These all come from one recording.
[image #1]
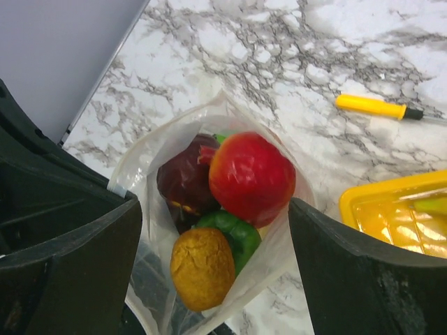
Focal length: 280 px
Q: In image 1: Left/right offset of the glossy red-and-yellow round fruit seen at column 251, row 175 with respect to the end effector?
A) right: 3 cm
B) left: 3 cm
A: A
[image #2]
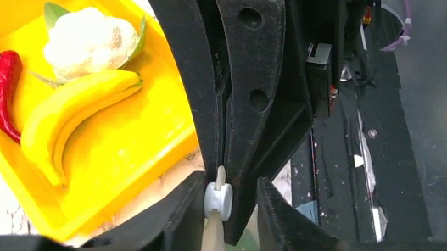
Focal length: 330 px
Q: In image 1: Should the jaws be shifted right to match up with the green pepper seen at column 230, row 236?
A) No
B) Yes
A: B
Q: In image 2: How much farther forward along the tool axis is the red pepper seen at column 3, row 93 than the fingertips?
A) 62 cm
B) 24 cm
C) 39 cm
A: B
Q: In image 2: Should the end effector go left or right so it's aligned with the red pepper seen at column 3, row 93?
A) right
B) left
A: B
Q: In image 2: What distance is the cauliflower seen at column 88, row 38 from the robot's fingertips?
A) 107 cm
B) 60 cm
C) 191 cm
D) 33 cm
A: D
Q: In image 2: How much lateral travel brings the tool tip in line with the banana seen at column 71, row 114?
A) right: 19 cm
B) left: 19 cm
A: B
